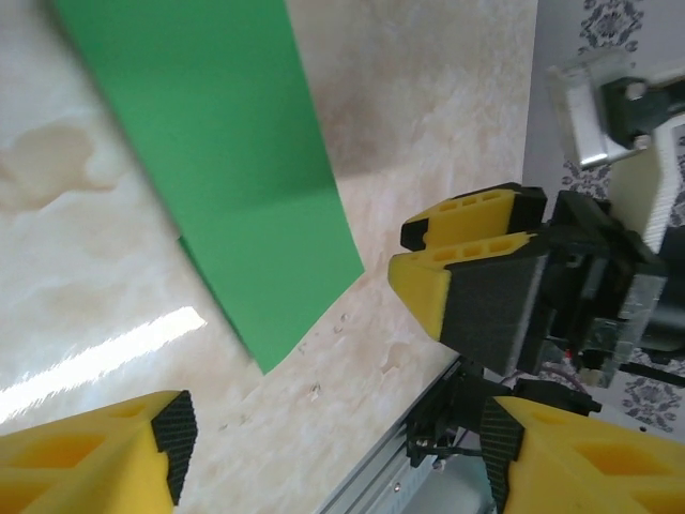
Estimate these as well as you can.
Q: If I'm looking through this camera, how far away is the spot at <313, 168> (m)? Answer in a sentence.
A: Seen from the camera, the spot at <313, 168> lies at a depth of 0.253 meters.
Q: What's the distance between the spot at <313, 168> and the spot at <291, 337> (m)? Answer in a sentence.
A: The segment joining the spot at <313, 168> and the spot at <291, 337> has a length of 0.103 meters.
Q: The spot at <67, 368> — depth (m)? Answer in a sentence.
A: From the lens, the spot at <67, 368> is about 0.165 meters away.
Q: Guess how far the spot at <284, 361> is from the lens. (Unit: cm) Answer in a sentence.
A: The spot at <284, 361> appears at a camera distance of 26.7 centimeters.
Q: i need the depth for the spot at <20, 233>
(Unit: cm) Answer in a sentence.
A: In this image, the depth of the spot at <20, 233> is roughly 14.5 centimeters.
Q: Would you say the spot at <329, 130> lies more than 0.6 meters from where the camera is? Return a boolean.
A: False
